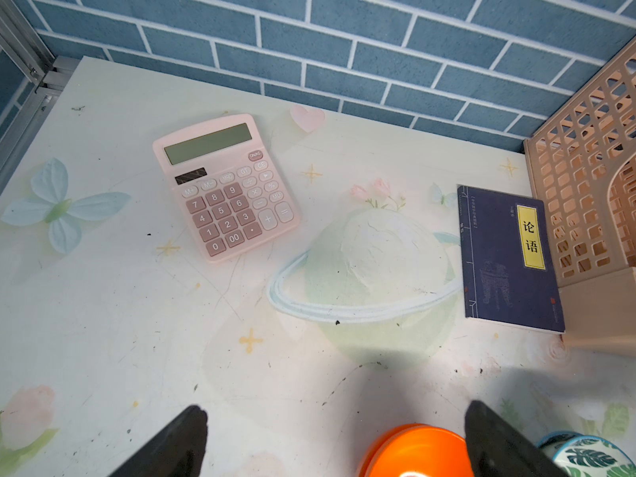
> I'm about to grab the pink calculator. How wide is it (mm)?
116 mm
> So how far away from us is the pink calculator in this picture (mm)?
307 mm
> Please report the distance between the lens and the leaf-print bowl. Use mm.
252 mm
